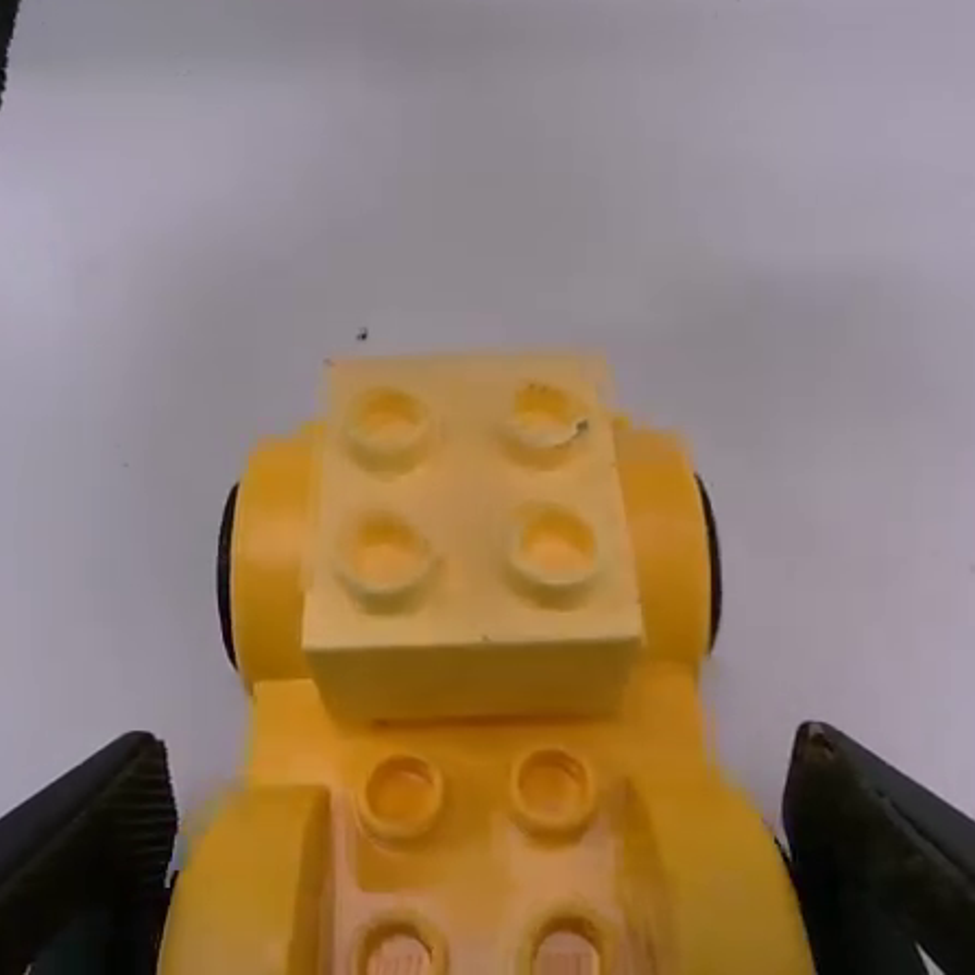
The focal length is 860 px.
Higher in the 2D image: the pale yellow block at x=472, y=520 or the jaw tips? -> The pale yellow block at x=472, y=520.
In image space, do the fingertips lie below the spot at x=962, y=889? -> No.
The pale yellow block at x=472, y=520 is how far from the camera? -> 8.7 cm.
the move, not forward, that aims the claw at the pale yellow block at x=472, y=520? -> 0.0 cm to the left, 2.9 cm up.
